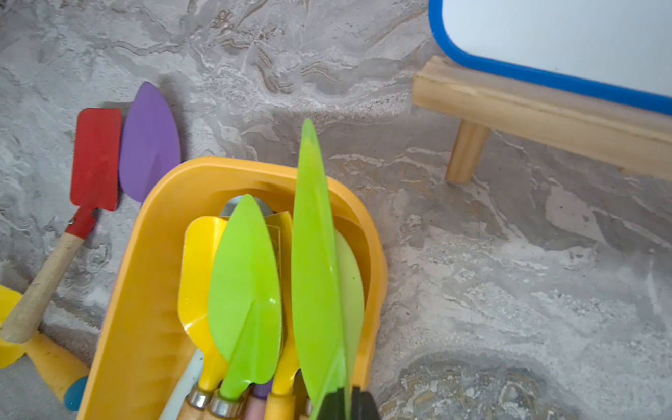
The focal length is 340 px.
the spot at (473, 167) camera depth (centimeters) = 19.7
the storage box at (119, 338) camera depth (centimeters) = 21.9
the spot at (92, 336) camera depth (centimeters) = 31.2
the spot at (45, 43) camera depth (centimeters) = 43.9
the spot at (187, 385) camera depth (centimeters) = 23.4
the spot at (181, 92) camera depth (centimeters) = 33.1
